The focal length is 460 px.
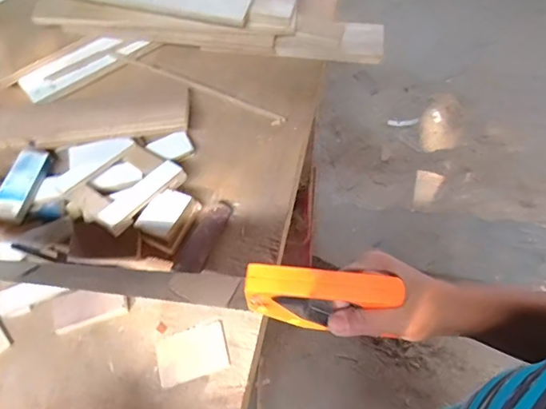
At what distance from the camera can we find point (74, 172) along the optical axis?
569 mm

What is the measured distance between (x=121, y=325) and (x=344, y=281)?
269mm

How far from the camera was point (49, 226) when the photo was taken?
21.35 inches

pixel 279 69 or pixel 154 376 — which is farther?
pixel 279 69

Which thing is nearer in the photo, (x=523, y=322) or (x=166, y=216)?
(x=523, y=322)

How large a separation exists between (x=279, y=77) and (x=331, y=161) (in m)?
0.904

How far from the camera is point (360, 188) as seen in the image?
1.485 meters

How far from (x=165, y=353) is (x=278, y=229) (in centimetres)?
18.6

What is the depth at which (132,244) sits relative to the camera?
0.522 meters

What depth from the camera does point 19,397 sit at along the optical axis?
1.508 feet

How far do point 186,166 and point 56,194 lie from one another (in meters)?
0.161

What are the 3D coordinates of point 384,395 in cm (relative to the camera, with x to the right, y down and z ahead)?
(28.3, 48.2, 115.6)

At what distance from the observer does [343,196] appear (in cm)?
145.4

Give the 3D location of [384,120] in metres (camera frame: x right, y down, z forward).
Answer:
(0.406, -0.306, 1.657)

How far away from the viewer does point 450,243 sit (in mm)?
1379

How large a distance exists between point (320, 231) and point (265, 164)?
2.610 ft

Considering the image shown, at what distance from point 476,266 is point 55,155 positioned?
1.188 meters

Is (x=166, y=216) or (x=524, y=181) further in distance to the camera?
(x=524, y=181)

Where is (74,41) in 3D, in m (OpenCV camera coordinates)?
(-0.299, -0.245, 0.689)

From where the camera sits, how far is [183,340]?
18.98 inches

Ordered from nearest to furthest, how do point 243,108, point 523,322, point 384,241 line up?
point 523,322, point 243,108, point 384,241

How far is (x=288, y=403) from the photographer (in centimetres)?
117.6

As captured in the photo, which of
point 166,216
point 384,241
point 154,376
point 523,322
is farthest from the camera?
point 384,241
